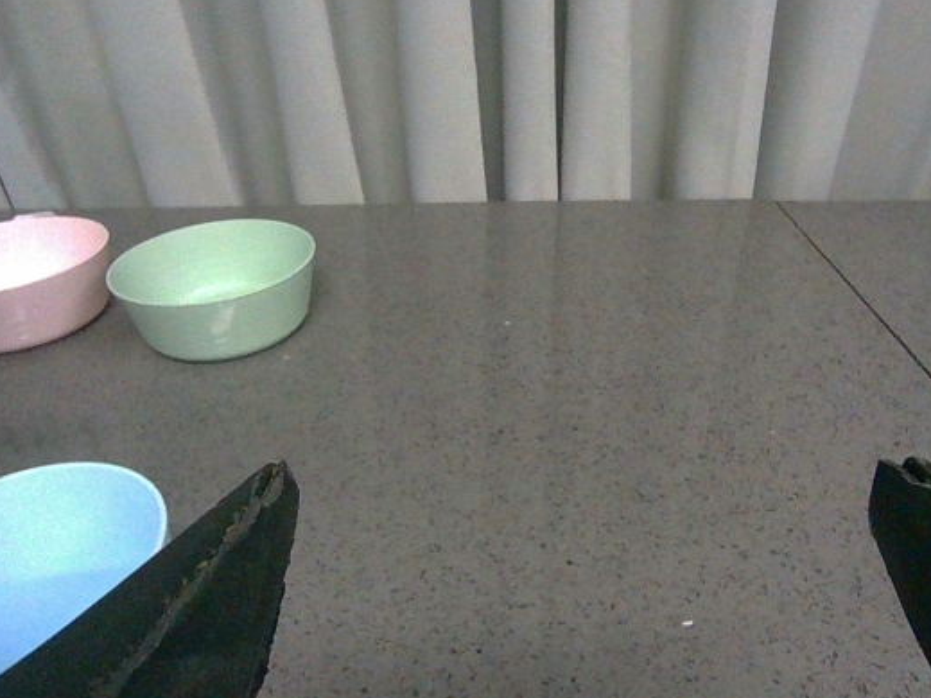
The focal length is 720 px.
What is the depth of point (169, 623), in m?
0.07
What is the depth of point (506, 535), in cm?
29.3
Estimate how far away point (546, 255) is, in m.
0.53
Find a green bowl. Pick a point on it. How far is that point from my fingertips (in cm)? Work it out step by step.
Where the fingertips would meet: pixel (563, 477), depth ~ 10.0 cm
Green bowl: pixel (180, 307), depth ~ 37.1 cm
Forward = object depth - fingertip depth = 37.1 - 10.0 = 27.1 cm
Right of the fingertips ~ -17.9 cm
Down from the fingertips ~ -2.7 cm
Total distance = sqrt(forward**2 + right**2 + down**2) = sqrt(27.1**2 + (-17.9)**2 + (-2.7)**2) = 32.6 cm
